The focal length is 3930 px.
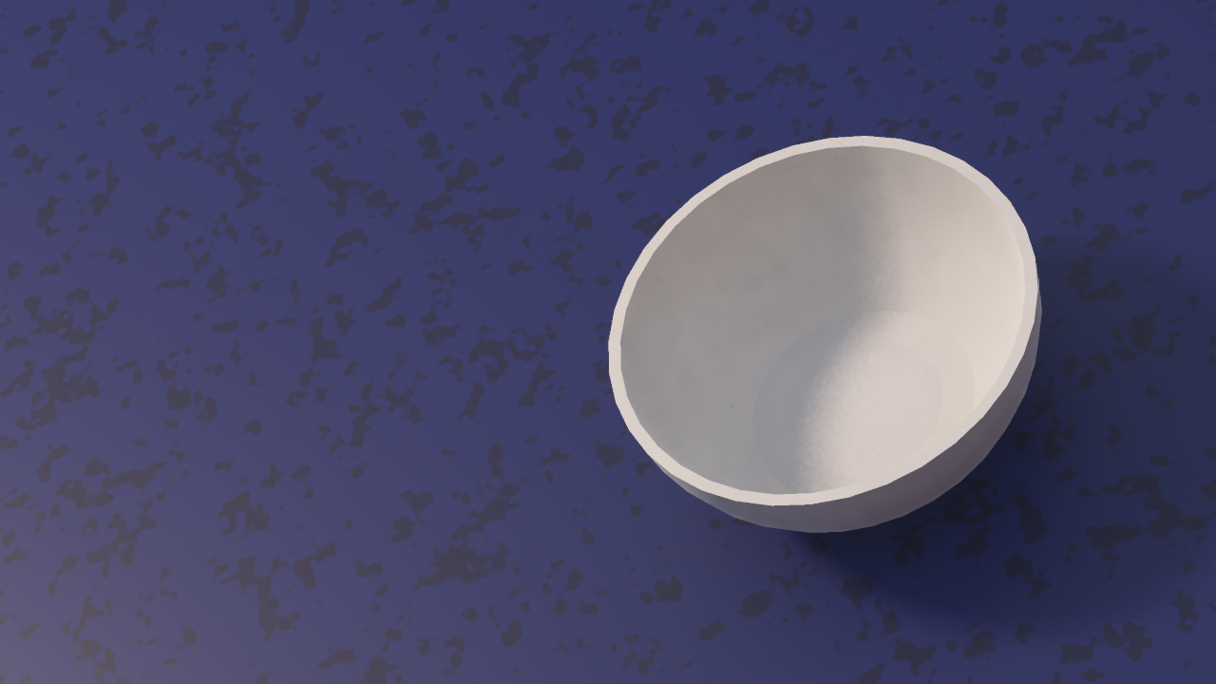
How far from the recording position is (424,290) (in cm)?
102.4

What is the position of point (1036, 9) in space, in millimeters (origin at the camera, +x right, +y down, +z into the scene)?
(111, -86, 1013)

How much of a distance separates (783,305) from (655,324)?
0.04 metres

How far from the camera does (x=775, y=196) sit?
961mm

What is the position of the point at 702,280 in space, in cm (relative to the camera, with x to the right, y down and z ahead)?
(2.3, -1.5, 96.3)

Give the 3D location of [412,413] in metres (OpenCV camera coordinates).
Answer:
(-0.050, 0.018, 1.002)

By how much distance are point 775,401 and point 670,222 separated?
0.05 m

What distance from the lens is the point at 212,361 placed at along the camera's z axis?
1033 millimetres

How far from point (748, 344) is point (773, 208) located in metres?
0.03

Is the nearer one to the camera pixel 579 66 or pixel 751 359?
pixel 751 359

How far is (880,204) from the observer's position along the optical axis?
0.96 meters

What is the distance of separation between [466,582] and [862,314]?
11.8 cm

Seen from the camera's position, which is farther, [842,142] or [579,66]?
[579,66]

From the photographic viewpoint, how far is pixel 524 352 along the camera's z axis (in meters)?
1.00

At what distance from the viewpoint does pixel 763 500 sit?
2.948 feet

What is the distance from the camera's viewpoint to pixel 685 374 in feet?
3.14

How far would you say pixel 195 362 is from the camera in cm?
103.5

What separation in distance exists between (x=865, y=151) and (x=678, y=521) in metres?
0.10

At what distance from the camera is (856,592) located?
93.0 cm

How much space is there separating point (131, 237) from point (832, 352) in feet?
0.70

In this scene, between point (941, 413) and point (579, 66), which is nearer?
point (941, 413)
